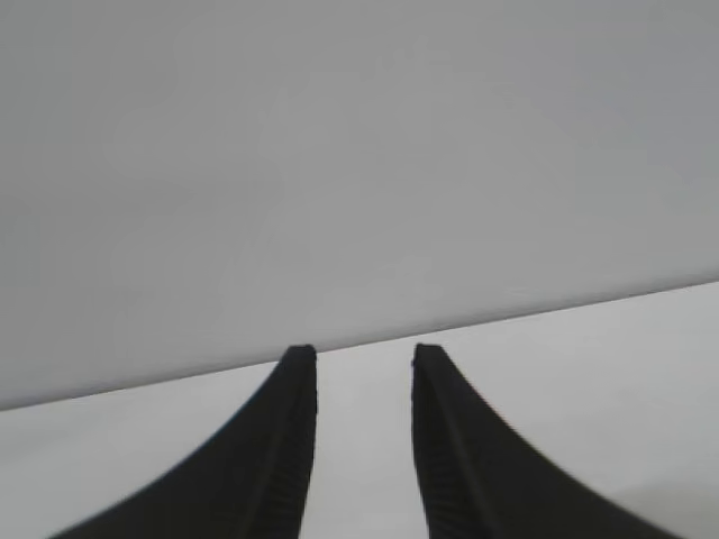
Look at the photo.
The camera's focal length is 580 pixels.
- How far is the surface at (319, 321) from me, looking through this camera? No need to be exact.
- 45 cm
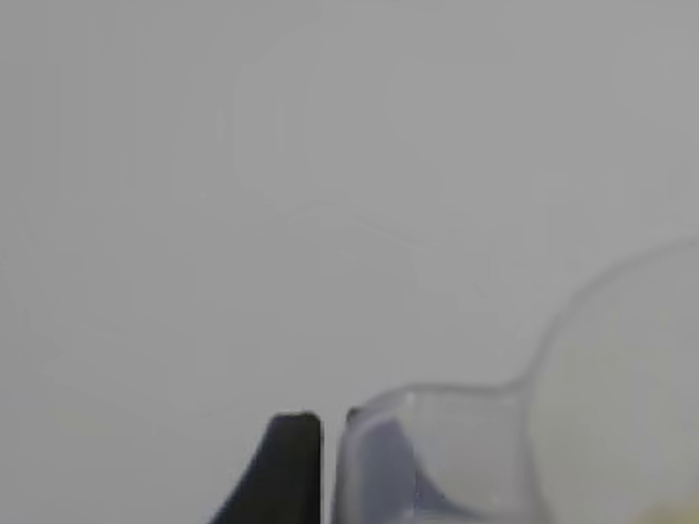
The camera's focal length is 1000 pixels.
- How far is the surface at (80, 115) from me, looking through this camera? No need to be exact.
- 49 cm
